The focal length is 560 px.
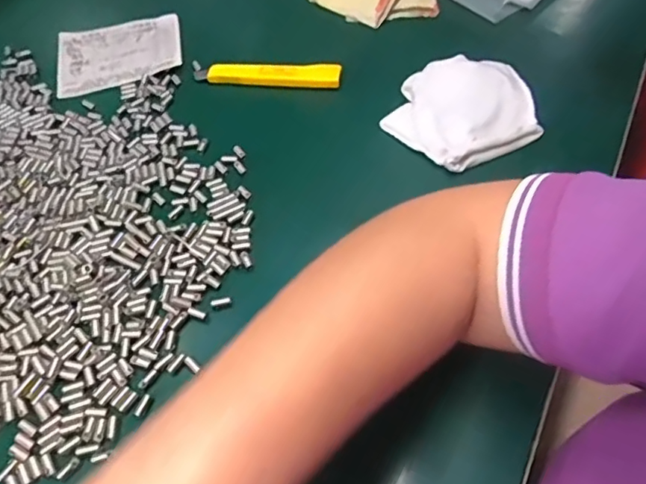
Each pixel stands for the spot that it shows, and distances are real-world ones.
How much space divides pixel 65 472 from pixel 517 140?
0.365 metres

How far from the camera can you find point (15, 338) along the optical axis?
0.359 metres

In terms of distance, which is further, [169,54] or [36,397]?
[169,54]

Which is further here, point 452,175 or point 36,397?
point 452,175

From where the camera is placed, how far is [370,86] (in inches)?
18.35

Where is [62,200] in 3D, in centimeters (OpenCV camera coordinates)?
(-18.9, -3.1, 41.7)

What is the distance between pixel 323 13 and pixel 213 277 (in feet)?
0.985

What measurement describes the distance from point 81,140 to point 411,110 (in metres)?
0.263

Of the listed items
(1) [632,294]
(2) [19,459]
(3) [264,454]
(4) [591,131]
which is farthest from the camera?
(4) [591,131]

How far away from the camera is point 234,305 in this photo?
0.366 metres

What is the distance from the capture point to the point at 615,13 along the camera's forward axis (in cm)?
56.6

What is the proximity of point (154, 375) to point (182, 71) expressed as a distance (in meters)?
0.274

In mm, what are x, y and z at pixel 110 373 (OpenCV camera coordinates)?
(-125, 77, 343)

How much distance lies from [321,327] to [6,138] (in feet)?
1.197

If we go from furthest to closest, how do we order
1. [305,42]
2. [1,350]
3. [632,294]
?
1. [305,42]
2. [1,350]
3. [632,294]

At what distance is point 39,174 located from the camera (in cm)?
43.0

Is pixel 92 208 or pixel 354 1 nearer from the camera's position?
pixel 92 208

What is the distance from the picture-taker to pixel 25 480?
0.313m

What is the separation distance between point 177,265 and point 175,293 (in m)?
0.021

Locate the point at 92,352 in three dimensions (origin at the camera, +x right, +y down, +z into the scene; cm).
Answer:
(-13.9, 6.6, 35.0)

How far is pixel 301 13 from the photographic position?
552 millimetres

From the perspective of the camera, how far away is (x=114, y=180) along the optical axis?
42.6 centimetres

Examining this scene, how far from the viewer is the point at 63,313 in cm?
36.3
